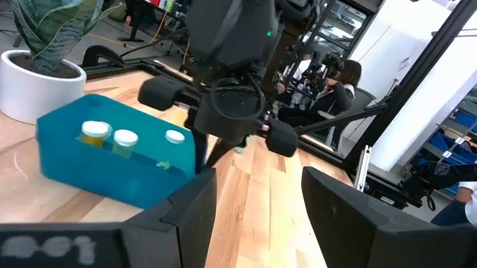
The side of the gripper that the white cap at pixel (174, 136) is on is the left.
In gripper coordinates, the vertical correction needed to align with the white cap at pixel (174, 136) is 7 cm down.
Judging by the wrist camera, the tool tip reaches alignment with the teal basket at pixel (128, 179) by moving down.
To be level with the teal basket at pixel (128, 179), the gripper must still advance 15 cm.
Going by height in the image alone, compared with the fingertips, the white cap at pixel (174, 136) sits higher.
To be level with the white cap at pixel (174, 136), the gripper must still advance 25 cm.
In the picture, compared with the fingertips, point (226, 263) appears lower.
